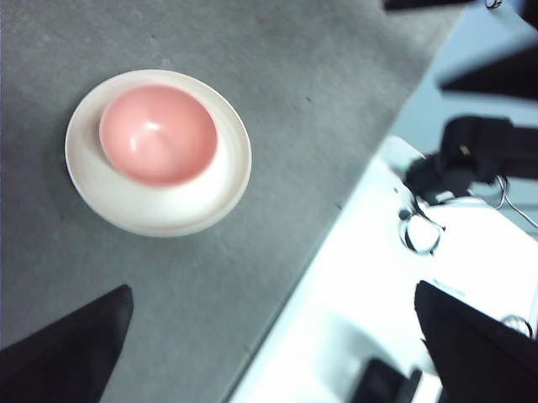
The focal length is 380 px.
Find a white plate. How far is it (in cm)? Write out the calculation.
Location: (183, 209)
Opposite edges: (65, 153), (250, 153)
Apparent size = 250 - 65 = 185 px
True size ≈ 20.6 cm
Distance from the camera = focal length × true size / apparent size = 380 × 20.6 / 185 = 42.3 cm
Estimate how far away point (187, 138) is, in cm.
45.6
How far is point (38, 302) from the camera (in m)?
0.38
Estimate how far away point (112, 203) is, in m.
0.42
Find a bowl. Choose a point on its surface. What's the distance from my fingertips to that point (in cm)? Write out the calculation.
Where the fingertips would meet: pixel (278, 293), depth ≈ 12.3 cm
Bowl: pixel (157, 132), depth ≈ 45.7 cm
Forward = object depth - fingertip depth = 45.7 - 12.3 = 33.4 cm
Right of the fingertips ≈ -14.2 cm
Down from the fingertips ≈ -11.3 cm
Total distance = √(forward² + right² + down²) = √(33.4² + (-14.2)² + (-11.3)²) = 38.0 cm
